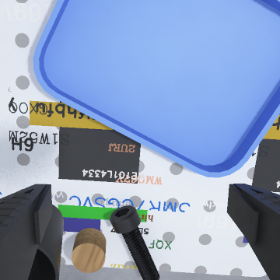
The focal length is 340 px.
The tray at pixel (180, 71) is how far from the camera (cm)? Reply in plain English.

The range from the camera to the tray at pixel (180, 71) is 34.2cm.

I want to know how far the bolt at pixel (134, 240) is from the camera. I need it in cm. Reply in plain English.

Seen from the camera, the bolt at pixel (134, 240) lies at a depth of 36.3cm.

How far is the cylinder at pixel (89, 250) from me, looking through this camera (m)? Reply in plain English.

Looking through the camera, the cylinder at pixel (89, 250) is about 0.355m away.

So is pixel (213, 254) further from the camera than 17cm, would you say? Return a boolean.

True

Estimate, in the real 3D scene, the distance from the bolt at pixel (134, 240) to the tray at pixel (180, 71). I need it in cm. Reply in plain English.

The bolt at pixel (134, 240) and the tray at pixel (180, 71) are 18.4cm apart.

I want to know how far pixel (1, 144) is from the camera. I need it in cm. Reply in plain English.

The depth of pixel (1, 144) is 35.2cm.

